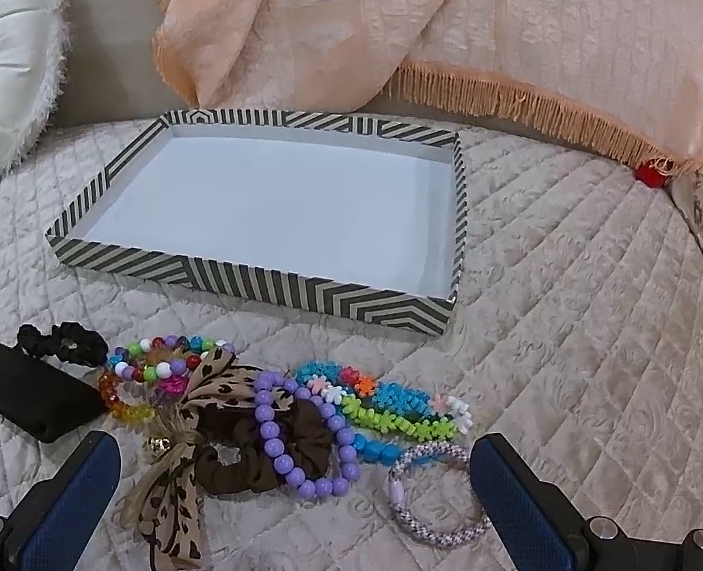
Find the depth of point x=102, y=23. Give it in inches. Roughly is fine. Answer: about 18 inches
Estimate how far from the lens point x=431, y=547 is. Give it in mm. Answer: about 181 millimeters
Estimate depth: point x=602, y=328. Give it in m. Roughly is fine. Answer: about 0.28 meters
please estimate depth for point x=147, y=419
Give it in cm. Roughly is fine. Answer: about 21 centimeters
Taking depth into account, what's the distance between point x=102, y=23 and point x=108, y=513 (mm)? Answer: about 630 millimeters
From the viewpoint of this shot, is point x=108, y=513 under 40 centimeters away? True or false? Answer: true
